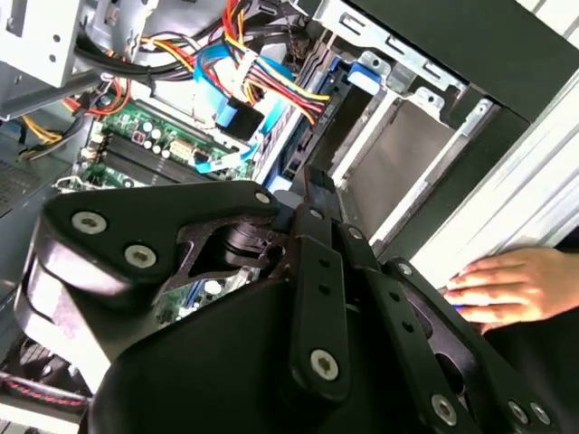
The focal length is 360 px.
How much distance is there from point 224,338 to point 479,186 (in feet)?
1.301

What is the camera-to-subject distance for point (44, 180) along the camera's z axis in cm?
33.0

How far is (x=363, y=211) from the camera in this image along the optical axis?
31.1 centimetres

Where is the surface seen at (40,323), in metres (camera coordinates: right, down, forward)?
(-0.052, 0.023, 0.075)

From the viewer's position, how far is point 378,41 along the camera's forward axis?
16.7cm

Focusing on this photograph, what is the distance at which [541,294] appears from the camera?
1.326 feet

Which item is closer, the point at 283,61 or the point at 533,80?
the point at 533,80

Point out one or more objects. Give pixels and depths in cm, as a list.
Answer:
- disk [399, 168]: 28.1 cm
- blue rail [363, 73]: 17.8 cm

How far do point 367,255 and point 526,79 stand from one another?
0.129 meters

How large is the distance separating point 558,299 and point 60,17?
517 millimetres

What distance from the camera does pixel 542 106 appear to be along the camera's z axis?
0.577 feet

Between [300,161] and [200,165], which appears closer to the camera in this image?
[300,161]

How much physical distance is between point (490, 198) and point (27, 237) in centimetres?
48.4

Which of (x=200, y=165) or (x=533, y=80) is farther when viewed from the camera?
(x=200, y=165)

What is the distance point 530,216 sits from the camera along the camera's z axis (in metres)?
0.408

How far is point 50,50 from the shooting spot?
17.3 cm

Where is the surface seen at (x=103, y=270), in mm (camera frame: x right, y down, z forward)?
(-34, 10, 65)

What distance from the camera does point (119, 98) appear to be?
1.024ft
